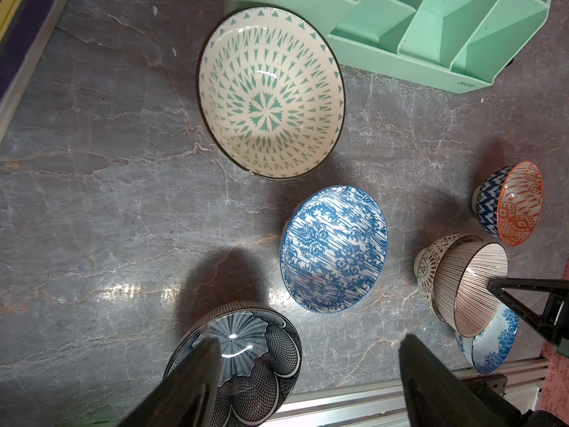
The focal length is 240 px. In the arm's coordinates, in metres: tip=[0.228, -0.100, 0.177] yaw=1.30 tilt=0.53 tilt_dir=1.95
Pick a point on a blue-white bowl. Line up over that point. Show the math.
Blue-white bowl: at (334, 245)
Where the gripper would land: (239, 240)
Gap right in the picture ~ 0.104 m
Gap up in the picture ~ -0.015 m
Picture right, in the arm's axes = (cos(yaw), sin(yaw)) = (cos(1.30), sin(1.30)) = (0.267, 0.964)
Picture up, in the arm's axes = (-sin(yaw), cos(yaw)) = (-0.964, 0.267)
Move = gap right * picture right + gap up * picture up = 0.104 * (0.267, 0.964) + (-0.015) * (-0.964, 0.267) = (0.042, 0.096) m
New position = tip + move = (0.228, -0.100) + (0.042, 0.096) = (0.270, -0.004) m
Length of the move = sqrt(0.042**2 + 0.096**2) = 0.105 m
Lined up already (within 0.02 m)? 0.105 >= 0.02, so no
